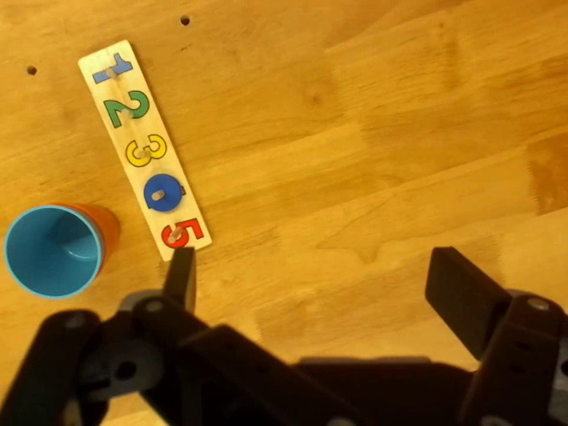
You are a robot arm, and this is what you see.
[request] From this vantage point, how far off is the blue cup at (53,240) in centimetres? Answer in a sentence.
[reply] The blue cup at (53,240) has a depth from the camera of 43.7 cm.
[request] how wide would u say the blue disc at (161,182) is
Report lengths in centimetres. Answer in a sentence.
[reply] From the image, the width of the blue disc at (161,182) is estimated at 3.9 cm.
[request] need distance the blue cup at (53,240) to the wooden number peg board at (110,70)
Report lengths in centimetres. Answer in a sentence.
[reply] The actual distance between the blue cup at (53,240) and the wooden number peg board at (110,70) is close to 18.0 cm.
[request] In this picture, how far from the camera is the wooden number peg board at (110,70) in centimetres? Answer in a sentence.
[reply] The wooden number peg board at (110,70) is at a depth of 43.0 cm.
